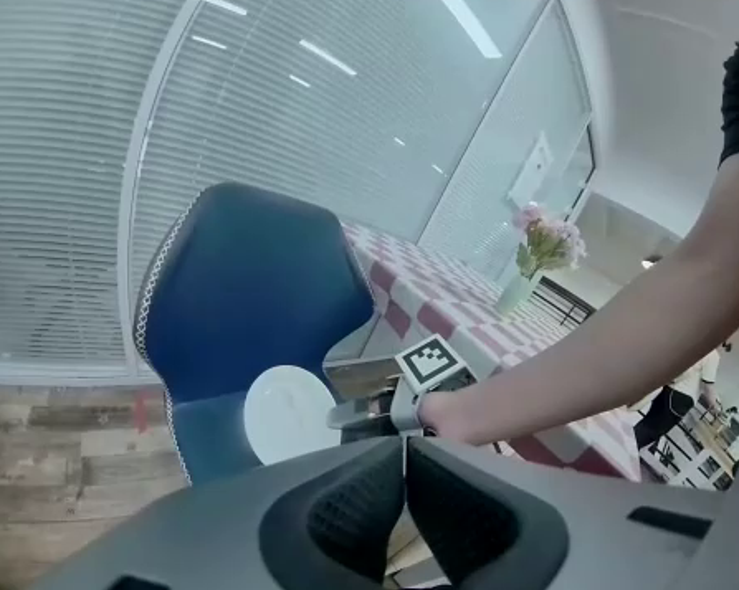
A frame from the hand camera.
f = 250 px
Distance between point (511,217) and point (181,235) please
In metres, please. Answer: Around 1.841 metres, point to point.
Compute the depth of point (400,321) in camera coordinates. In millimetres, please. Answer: The depth is 536 millimetres.
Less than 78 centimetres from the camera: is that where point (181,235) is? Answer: yes
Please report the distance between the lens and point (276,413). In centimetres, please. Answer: Point (276,413) sits about 31.7 centimetres away.
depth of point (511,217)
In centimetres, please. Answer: 156.5 centimetres.
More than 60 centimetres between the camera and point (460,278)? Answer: yes
